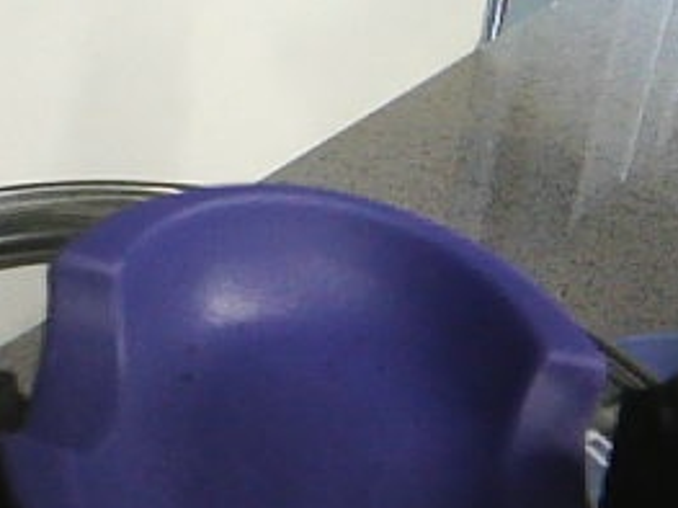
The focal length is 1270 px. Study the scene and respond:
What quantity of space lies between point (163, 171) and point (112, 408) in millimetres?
504

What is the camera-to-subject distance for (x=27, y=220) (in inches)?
7.75

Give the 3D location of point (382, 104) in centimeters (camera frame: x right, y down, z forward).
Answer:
(2.7, -9.1, 77.3)

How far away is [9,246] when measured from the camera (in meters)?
0.196

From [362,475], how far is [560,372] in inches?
0.86

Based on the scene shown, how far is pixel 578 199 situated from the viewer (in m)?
0.707

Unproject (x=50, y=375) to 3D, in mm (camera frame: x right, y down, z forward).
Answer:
(-25, 10, 113)

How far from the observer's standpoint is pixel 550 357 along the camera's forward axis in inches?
5.02

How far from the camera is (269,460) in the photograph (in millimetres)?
123

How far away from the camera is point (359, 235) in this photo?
139 mm

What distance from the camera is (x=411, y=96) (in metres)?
0.780

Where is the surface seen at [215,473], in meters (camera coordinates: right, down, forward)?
(-0.011, 0.020, 0.121)

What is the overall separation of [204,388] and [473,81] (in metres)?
0.696

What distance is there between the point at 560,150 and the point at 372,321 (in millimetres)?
627

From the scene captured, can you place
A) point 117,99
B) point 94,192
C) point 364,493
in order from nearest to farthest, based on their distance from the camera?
point 364,493, point 94,192, point 117,99

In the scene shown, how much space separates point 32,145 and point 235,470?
426 millimetres

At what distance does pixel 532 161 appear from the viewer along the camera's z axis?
73.5cm

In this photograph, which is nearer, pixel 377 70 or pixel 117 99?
pixel 117 99

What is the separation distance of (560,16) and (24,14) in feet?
1.647

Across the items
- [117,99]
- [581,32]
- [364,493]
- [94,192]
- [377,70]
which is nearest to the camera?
[364,493]

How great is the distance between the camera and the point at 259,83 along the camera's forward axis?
0.651 meters

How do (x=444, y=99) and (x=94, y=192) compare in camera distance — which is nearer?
(x=94, y=192)

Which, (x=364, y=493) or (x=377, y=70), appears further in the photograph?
(x=377, y=70)
